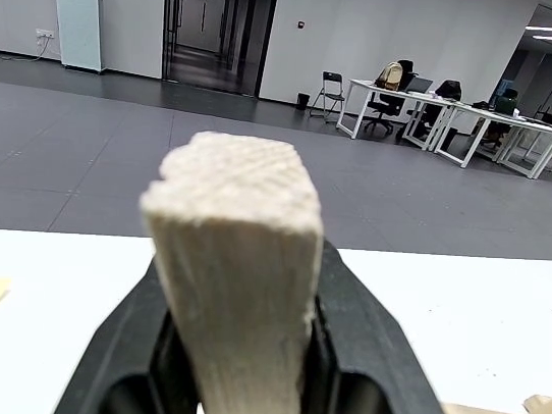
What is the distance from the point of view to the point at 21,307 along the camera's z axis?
0.245 meters

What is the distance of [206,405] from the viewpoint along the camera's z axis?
0.065 metres

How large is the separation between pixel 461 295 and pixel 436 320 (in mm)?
86

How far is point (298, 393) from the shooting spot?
6.3 centimetres

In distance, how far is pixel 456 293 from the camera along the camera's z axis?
41.5cm

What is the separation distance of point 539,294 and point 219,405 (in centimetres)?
57.2

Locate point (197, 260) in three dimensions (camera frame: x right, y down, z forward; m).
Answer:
(-0.013, 0.009, 0.051)

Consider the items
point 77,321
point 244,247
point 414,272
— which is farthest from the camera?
point 414,272

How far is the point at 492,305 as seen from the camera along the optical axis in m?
0.411

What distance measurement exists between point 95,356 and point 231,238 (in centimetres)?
3.2

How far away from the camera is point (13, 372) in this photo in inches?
7.93

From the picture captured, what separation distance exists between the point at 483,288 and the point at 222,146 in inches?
19.69

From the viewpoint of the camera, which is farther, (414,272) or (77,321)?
(414,272)

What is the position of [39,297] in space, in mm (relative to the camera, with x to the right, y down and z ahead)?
(-206, 79, 258)

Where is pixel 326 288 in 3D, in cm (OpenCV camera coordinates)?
(1.0, 1.7, 6.3)

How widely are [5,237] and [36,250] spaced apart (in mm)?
39

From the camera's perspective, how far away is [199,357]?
5.9 cm

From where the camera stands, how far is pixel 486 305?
40.8 centimetres

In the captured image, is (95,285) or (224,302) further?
(95,285)

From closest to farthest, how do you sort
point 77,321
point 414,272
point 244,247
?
point 244,247
point 77,321
point 414,272

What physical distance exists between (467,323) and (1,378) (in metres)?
0.451

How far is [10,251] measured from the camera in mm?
293
